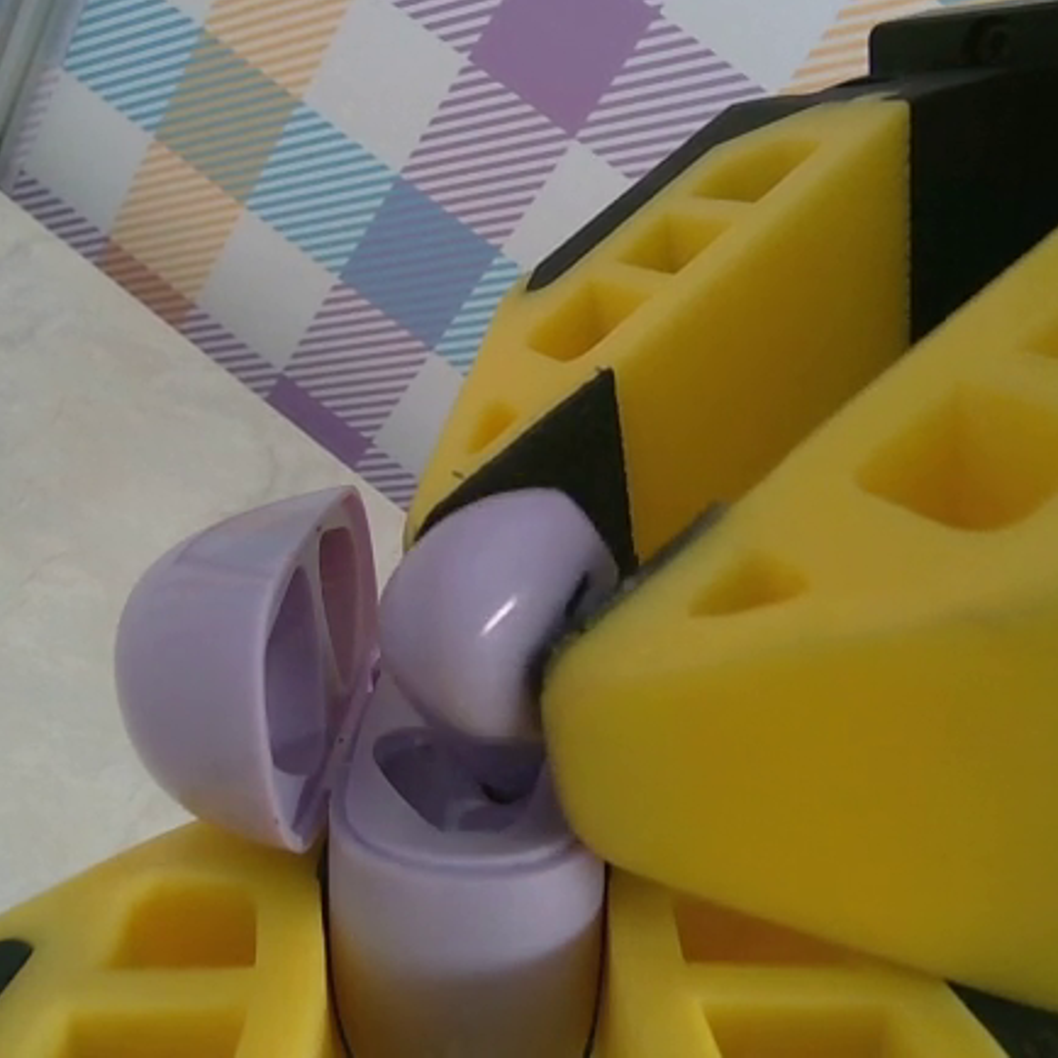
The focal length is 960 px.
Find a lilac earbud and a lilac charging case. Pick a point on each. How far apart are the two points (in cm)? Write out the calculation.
Lilac earbud: pixel (491, 608), depth ≈ 6.1 cm
Lilac charging case: pixel (442, 866), depth ≈ 6.0 cm
Difference across the image ≈ 1.6 cm
Depth difference = 6.1 - 6.0 = 0.1 cm
Total distance = √(difference across the image² + depth difference²) = √(1.6² + 0.1²) = 1.6 cm
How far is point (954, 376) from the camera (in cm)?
5.7
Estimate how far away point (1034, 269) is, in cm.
6.1
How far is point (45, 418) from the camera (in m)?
0.516
